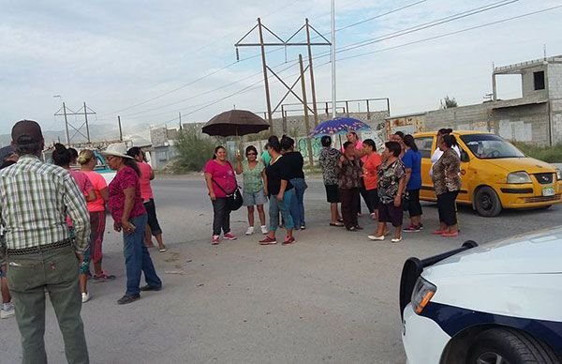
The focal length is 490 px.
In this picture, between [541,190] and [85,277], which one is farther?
[541,190]

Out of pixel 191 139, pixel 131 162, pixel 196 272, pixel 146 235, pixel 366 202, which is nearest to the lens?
pixel 131 162

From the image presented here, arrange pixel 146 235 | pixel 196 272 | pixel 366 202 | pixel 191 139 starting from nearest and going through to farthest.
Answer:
1. pixel 196 272
2. pixel 146 235
3. pixel 366 202
4. pixel 191 139

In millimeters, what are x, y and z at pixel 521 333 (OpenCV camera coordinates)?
(1251, 788, 2541)

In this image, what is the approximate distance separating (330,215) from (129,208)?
19.3 feet

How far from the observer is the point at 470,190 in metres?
9.38

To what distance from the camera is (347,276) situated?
6031 mm

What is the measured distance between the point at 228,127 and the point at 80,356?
714 centimetres

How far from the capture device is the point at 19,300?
335 centimetres

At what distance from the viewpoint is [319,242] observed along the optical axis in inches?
316

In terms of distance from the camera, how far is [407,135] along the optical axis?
858 cm

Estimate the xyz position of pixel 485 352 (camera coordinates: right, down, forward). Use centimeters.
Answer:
(113, 94, 269)

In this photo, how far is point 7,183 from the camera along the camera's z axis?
3.34 meters

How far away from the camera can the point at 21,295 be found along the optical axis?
3.33 meters

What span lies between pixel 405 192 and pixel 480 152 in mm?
2558

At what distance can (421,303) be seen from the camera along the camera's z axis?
9.85 ft

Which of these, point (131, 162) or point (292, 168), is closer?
point (131, 162)

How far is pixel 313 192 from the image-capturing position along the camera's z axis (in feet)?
50.2

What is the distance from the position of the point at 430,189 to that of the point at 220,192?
4.36 m

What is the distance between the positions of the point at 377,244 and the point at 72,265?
5.09 m

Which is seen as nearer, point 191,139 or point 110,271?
point 110,271

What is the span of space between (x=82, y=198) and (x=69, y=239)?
308 mm

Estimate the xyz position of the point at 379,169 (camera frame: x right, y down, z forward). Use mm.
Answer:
(1549, -198, 7652)
